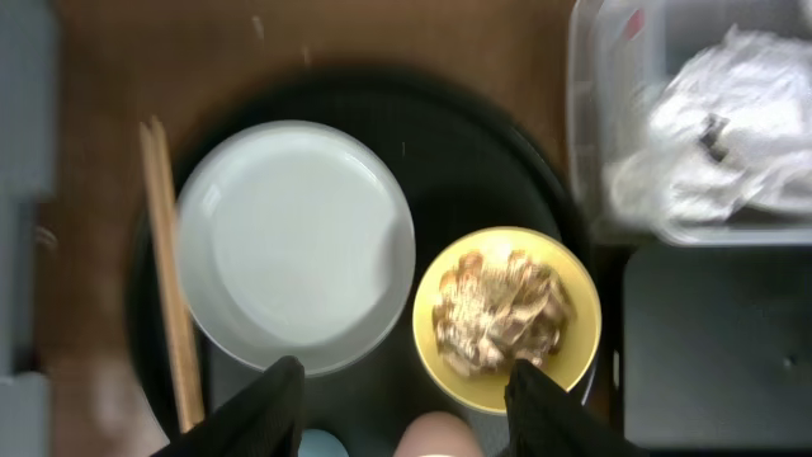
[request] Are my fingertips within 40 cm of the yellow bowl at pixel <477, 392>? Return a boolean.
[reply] True
